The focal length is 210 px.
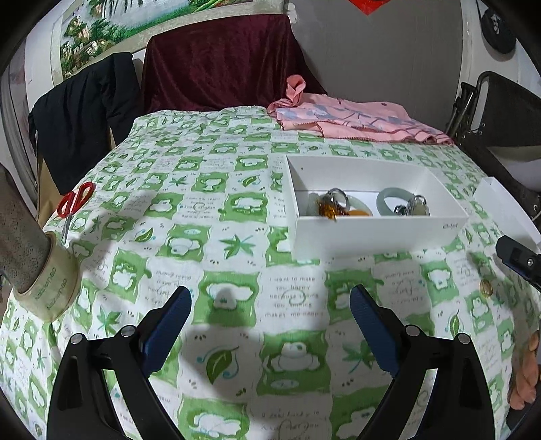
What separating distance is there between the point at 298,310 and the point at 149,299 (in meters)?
0.11

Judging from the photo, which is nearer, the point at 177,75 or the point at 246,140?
the point at 246,140

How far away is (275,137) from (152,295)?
303mm

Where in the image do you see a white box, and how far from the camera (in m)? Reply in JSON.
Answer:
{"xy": [375, 233], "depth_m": 0.146}

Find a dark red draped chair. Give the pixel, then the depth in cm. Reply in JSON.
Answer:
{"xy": [220, 61], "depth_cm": 42.4}

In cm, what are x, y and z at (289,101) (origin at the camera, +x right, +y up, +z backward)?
(4.7, 30.7, -47.4)

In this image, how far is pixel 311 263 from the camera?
6.35 inches

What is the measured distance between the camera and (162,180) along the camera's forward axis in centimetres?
25.8

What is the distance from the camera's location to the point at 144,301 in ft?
0.43

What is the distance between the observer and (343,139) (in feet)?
1.14

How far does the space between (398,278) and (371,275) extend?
2.6cm

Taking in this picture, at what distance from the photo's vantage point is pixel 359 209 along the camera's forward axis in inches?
7.87

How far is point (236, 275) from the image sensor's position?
152 millimetres

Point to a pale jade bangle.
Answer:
(392, 200)

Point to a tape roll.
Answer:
(50, 291)

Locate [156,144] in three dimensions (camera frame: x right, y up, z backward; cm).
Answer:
(-23.0, 15.7, -35.8)

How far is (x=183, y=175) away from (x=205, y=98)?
14.42 inches

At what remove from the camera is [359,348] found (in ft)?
0.36

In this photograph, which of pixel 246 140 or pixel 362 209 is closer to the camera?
pixel 362 209

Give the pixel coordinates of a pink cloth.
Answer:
(355, 118)

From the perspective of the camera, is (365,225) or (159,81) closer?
(365,225)

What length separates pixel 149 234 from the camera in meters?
0.18
